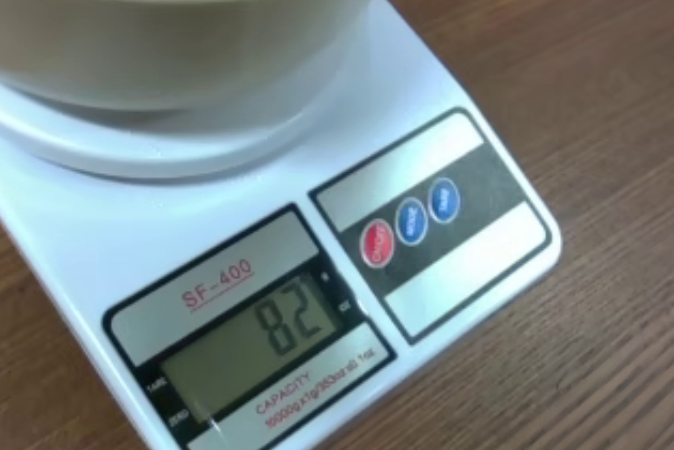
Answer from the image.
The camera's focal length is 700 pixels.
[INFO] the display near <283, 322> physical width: 0.020 m.
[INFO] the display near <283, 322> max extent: 0.050 m.
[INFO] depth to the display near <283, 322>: 0.200 m.
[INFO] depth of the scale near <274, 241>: 0.205 m.
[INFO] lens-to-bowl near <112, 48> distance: 0.139 m.
